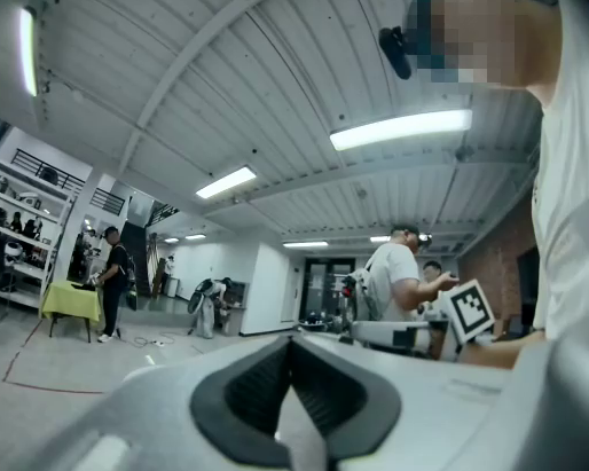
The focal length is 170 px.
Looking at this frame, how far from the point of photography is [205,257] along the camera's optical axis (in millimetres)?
5288

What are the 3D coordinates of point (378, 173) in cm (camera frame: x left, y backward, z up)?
(-112.0, -216.6, 83.5)

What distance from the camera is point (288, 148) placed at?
7.412ft

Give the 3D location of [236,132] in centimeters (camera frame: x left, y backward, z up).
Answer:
(72.7, -202.8, 136.0)

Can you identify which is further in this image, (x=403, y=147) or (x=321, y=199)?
(x=321, y=199)

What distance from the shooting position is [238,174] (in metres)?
2.18

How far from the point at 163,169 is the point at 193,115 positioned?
1568 mm

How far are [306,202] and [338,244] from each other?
2.08m

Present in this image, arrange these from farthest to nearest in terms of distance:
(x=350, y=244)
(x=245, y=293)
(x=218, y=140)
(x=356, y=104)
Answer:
(x=350, y=244) → (x=245, y=293) → (x=218, y=140) → (x=356, y=104)

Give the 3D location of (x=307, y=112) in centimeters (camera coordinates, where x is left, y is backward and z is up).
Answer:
(-16.2, -173.6, 136.5)

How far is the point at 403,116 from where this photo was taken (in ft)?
3.93

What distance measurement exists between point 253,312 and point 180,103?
442.8 cm

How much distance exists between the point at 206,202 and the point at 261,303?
2991 millimetres

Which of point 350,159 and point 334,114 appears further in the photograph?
point 350,159

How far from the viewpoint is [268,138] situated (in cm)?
211.5

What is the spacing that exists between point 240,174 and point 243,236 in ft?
9.57

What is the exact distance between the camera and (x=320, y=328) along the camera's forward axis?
2011 mm

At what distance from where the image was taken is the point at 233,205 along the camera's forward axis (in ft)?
11.48

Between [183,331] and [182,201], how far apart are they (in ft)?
10.01

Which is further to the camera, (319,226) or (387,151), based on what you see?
(319,226)

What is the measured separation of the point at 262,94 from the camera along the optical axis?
1553 millimetres

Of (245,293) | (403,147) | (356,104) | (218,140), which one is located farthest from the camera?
(245,293)

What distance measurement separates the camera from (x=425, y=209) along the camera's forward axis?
2.99 meters
